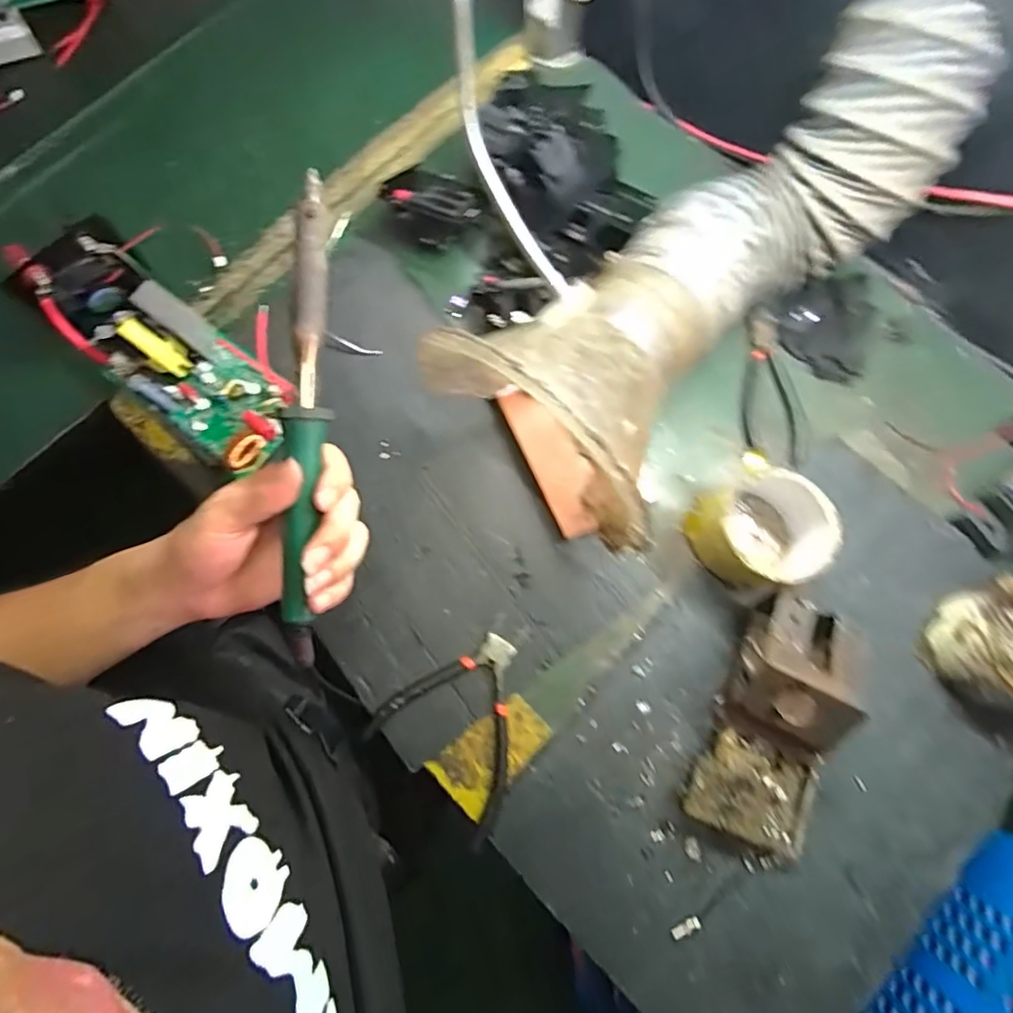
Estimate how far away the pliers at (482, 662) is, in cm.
44.1
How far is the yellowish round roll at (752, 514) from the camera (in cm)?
44.3
